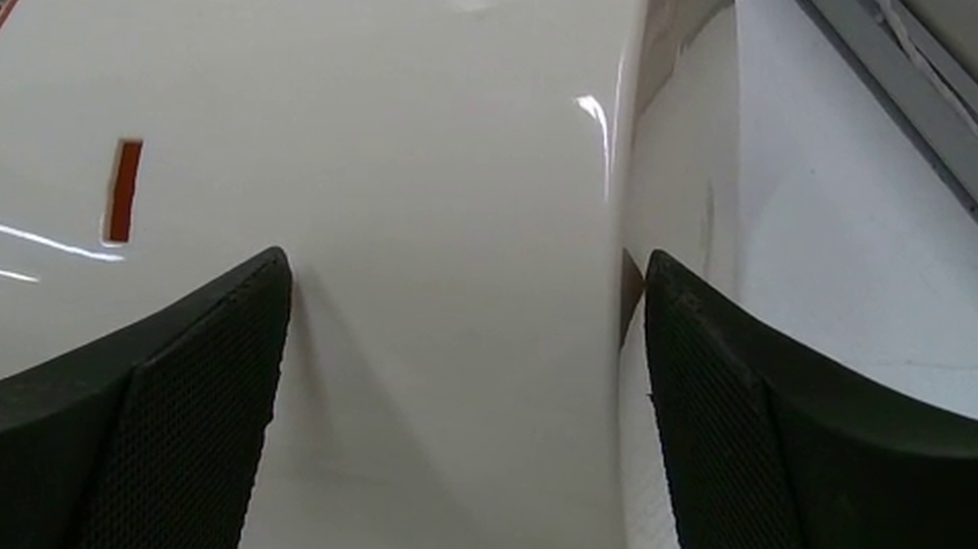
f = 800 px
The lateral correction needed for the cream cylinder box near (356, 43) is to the left.
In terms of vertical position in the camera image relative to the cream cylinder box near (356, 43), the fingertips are further down.
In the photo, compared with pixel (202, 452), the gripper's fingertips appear higher.
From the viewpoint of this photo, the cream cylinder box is 154 mm away.
